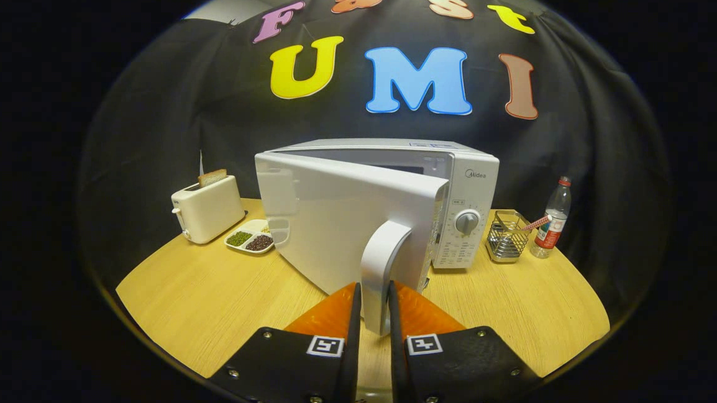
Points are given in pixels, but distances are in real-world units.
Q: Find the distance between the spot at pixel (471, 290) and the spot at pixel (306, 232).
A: roughly 30.1 centimeters
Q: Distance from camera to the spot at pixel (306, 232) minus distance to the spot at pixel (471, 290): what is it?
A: roughly -4.4 centimeters
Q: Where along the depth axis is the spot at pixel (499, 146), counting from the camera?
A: roughly 53.3 centimeters
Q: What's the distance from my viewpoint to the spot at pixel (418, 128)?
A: roughly 60.0 centimeters
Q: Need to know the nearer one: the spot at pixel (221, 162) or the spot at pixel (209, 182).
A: the spot at pixel (209, 182)
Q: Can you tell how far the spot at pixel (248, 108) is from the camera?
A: roughly 68.0 centimeters
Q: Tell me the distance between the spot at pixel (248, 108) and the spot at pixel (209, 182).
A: roughly 43.5 centimeters
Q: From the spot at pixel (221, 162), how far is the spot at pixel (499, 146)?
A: roughly 114.7 centimeters
